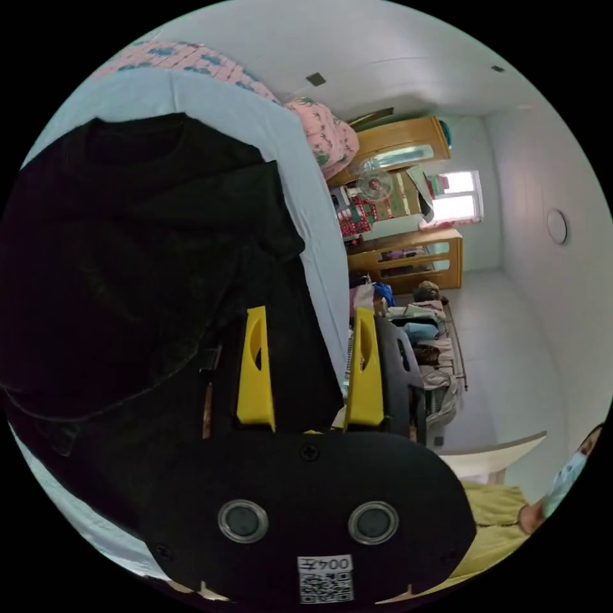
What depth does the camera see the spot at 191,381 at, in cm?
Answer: Roughly 22.4 cm.
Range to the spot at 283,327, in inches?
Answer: Roughly 16.5 in.
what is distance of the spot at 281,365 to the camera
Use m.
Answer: Roughly 0.397 m.
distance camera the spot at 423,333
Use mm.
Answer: Roughly 2294 mm.
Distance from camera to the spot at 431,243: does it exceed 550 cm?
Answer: No.
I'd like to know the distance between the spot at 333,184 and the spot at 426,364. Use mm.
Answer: Roughly 3071 mm.
